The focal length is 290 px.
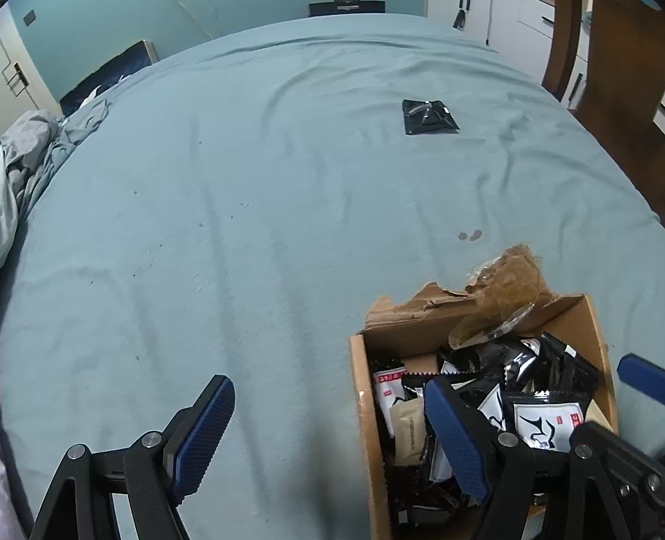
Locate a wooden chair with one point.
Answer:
(618, 81)

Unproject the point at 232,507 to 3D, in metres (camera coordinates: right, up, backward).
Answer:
(-0.077, -0.175, -0.156)

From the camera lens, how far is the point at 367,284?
0.237m

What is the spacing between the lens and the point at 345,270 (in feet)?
0.798

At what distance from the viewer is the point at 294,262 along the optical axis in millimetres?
248

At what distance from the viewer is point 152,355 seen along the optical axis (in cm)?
21.2

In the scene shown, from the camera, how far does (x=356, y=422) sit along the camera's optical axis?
0.614ft

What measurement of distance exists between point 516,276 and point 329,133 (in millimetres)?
274

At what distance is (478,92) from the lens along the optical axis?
384mm

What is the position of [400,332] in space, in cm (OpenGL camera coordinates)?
(3.8, -3.5, -15.9)

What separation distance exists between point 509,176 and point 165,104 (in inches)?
23.12

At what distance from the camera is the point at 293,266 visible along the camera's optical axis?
24.7 cm

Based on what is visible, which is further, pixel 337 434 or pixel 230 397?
pixel 337 434

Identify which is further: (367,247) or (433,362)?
(367,247)

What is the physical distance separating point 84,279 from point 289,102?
1.181 ft

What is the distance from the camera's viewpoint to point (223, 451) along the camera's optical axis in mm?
178

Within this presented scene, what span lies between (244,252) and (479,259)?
213 mm

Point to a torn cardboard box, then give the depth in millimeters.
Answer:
[362, 403], 131 millimeters

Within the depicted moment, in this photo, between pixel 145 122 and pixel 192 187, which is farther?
pixel 145 122
